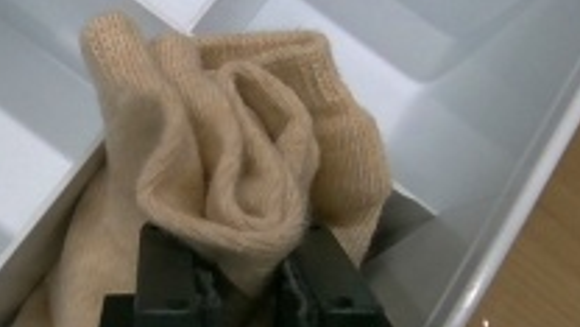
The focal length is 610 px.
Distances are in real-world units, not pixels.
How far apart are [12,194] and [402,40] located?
0.122m

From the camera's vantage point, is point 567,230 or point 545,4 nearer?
point 545,4

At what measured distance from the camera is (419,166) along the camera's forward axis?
0.551 feet

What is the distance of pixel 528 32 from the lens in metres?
0.158

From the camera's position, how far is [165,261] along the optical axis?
0.256 feet

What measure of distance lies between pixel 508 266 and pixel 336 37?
8.3 centimetres

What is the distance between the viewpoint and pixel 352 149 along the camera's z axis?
0.090m

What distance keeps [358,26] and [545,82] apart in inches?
2.96

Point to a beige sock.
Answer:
[230, 160]

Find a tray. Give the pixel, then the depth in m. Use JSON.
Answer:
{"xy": [550, 146], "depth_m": 0.104}

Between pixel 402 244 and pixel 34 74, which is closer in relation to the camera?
pixel 402 244

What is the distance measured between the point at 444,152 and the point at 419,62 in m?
0.044

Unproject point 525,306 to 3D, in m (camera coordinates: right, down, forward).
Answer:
(0.066, 0.041, 0.184)

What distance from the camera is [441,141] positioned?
6.54 inches

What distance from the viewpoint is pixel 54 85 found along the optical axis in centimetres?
16.0

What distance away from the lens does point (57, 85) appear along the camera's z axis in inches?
6.32

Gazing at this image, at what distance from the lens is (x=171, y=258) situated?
79 mm

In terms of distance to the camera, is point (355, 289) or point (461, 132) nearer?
point (355, 289)

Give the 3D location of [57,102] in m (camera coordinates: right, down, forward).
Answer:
(-0.063, -0.017, 0.159)
